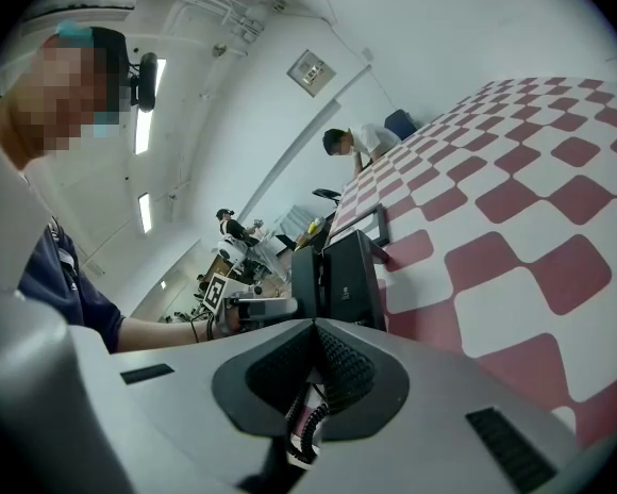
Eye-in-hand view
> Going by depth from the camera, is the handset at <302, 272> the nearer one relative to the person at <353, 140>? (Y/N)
Y
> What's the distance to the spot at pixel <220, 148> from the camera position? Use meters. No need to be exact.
2.55 m
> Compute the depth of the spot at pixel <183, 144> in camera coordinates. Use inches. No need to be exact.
91 in
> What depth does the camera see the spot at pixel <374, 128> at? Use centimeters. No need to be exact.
116 cm
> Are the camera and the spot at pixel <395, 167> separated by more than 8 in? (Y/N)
Y
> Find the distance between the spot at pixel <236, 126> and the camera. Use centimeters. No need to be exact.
222 cm
